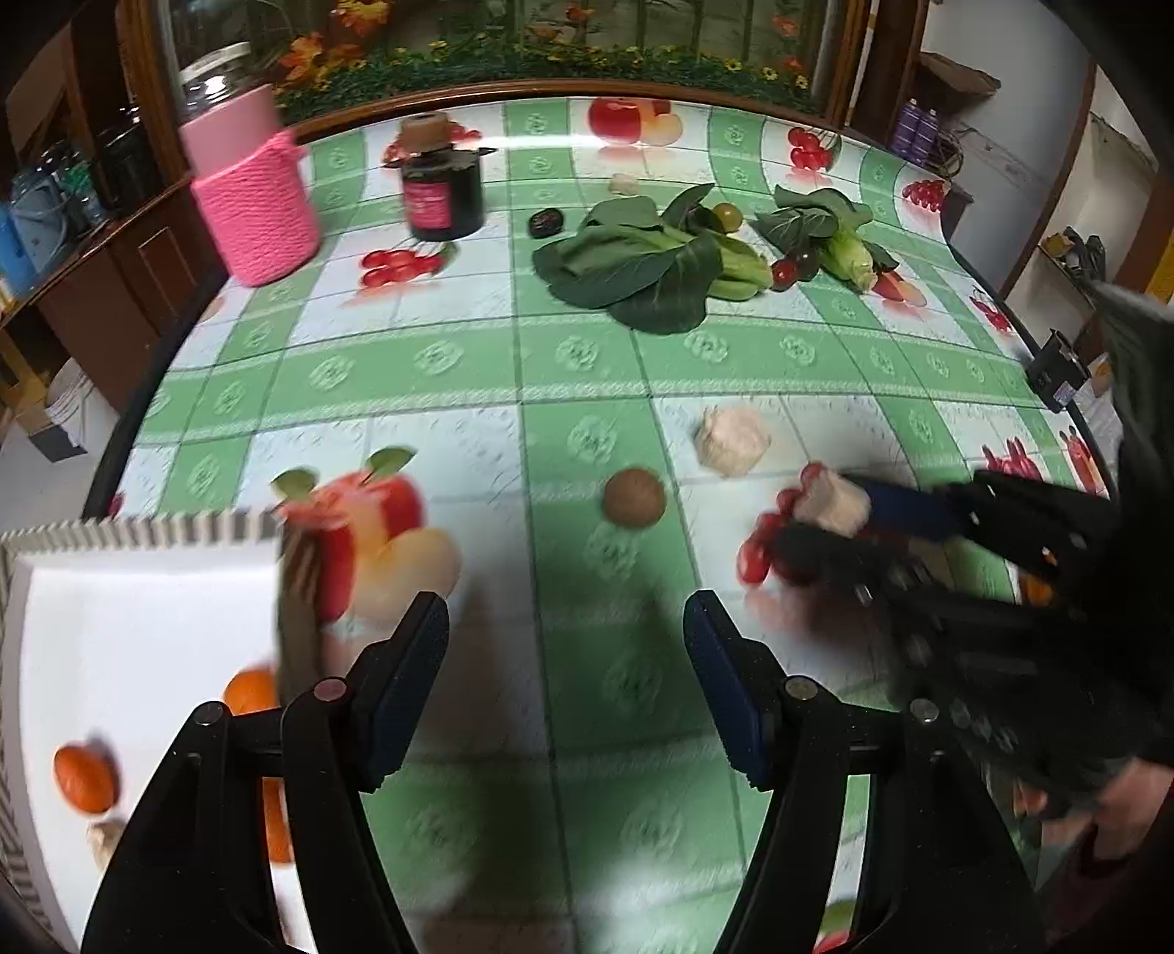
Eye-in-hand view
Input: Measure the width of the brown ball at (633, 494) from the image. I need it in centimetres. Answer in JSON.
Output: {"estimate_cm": 2.2}
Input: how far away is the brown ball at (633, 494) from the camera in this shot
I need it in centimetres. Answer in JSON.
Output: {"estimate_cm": 15.3}
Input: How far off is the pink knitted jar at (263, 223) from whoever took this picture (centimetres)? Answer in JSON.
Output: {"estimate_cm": 21.4}
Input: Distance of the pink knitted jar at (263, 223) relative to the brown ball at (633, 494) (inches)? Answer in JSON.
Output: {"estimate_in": 11.5}
